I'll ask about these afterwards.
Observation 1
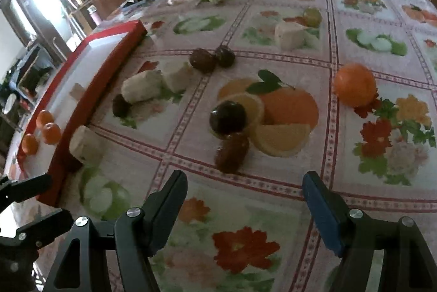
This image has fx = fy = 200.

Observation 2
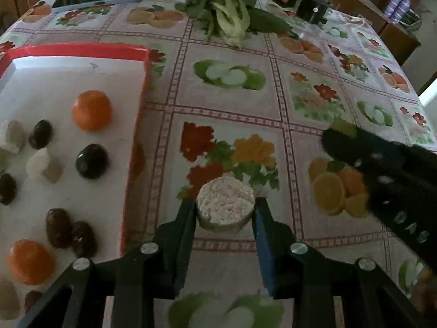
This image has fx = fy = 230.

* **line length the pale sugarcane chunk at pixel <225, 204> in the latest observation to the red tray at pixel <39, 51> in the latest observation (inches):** 10
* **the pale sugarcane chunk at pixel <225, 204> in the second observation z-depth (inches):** 4
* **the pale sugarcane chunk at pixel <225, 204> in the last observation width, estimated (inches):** 1
